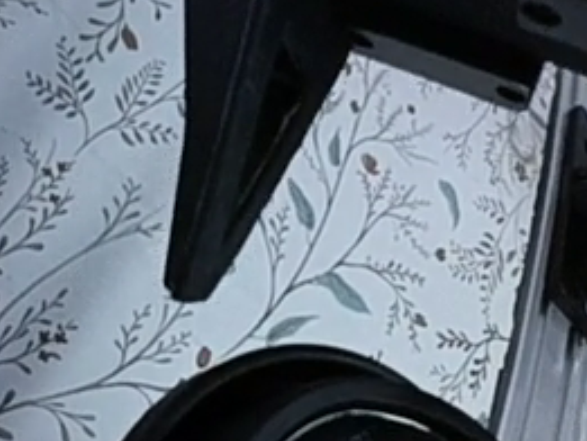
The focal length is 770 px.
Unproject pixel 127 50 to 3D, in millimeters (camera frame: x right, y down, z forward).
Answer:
(-66, -68, 296)

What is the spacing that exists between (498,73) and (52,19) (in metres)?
0.18

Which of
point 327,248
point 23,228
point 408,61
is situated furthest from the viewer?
point 327,248

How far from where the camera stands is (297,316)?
298 millimetres

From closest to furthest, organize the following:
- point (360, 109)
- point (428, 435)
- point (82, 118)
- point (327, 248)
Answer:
1. point (428, 435)
2. point (82, 118)
3. point (327, 248)
4. point (360, 109)

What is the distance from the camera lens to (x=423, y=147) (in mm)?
405

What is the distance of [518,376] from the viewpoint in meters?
0.38

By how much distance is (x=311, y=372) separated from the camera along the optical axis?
5.12 inches

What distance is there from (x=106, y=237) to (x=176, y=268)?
0.11 metres

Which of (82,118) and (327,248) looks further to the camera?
(327,248)

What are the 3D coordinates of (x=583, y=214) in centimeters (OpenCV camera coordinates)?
(18.9, -0.3, 47.7)

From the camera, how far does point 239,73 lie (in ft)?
0.46

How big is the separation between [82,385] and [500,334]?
0.23 meters

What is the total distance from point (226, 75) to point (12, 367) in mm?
124

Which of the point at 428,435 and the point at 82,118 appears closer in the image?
the point at 428,435

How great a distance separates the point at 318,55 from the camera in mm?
176

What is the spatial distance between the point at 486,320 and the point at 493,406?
4.5 centimetres

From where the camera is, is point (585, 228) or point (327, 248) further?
point (585, 228)

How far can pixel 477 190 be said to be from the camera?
1.389 feet

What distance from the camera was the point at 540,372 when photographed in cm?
39.4

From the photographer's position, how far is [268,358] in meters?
0.13

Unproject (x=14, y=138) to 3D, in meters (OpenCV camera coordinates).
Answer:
(-0.094, -0.028, 0.247)

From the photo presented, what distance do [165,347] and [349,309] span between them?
0.305 feet
